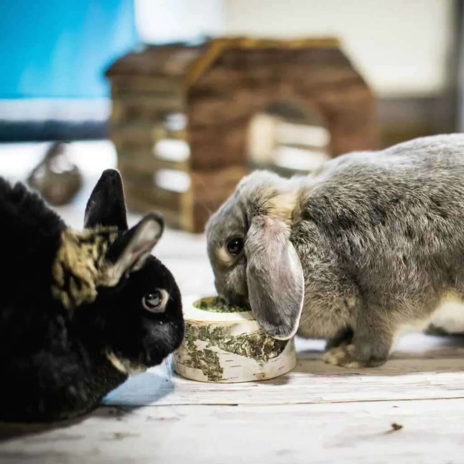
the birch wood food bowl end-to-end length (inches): 4.0
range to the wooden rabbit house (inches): 55.4
